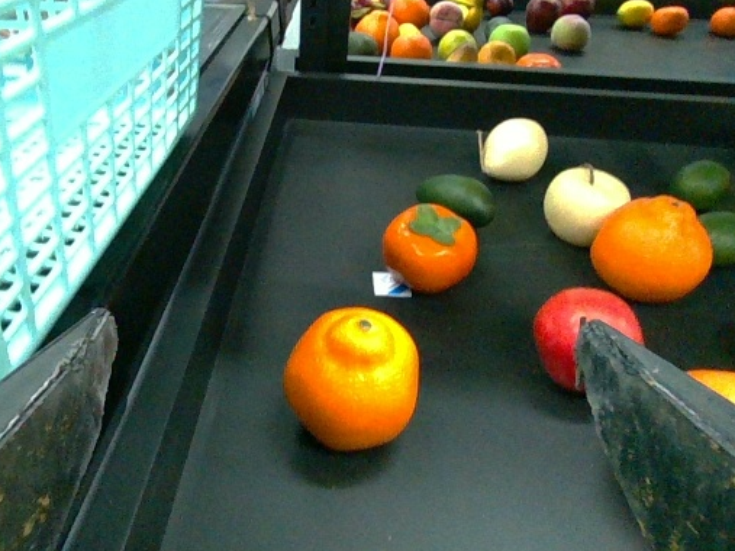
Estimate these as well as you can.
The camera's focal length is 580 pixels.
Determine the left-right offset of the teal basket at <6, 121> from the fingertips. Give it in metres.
0.115 left
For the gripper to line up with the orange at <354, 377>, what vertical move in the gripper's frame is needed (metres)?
0.235 down
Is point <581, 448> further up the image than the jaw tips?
no
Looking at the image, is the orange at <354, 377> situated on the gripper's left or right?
right
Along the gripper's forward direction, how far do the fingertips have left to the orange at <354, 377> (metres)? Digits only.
0.216
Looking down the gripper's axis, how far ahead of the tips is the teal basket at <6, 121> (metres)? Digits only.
0.124
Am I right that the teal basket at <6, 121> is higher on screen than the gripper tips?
yes
